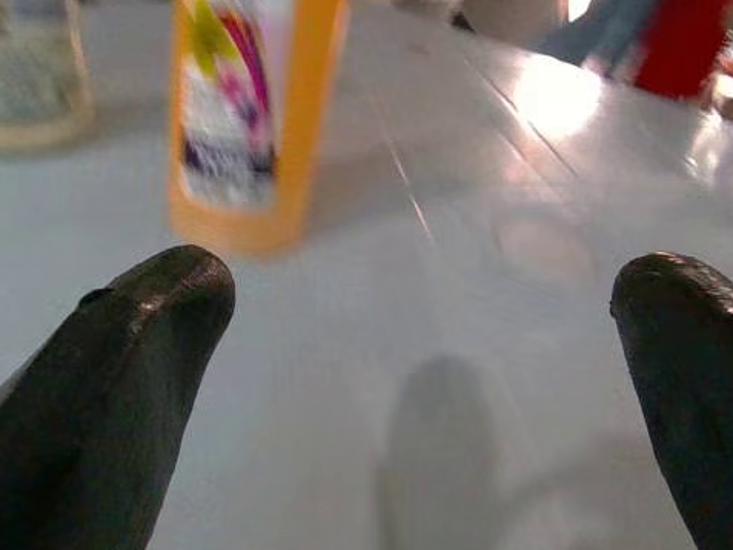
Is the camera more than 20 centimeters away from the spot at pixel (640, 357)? No.
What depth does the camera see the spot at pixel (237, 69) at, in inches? 8.0 inches.
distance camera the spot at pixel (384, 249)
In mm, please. 261 millimeters.
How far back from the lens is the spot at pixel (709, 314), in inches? 3.1 inches.
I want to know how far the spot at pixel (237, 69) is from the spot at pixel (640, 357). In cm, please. 15.9 centimeters.
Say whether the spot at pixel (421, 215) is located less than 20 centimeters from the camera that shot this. No.
